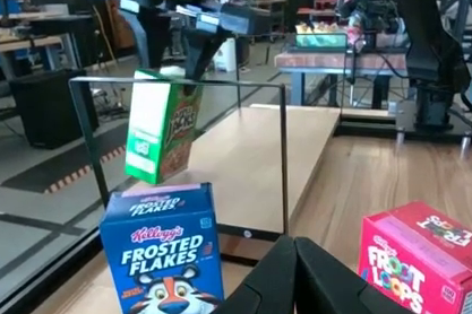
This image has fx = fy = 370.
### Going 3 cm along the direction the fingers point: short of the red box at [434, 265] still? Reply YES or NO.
YES.

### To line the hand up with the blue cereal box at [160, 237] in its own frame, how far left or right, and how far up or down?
Left 7.7 cm, down 5.2 cm.

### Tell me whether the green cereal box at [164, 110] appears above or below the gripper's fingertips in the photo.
Above.

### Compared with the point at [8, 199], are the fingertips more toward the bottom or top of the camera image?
Bottom.

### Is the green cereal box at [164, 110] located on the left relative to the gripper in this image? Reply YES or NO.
YES.

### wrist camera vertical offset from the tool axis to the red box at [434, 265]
Down 4.1 cm.

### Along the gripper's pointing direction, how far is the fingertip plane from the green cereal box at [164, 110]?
27.0 cm.

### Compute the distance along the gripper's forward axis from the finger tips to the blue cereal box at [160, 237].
11.3 cm.

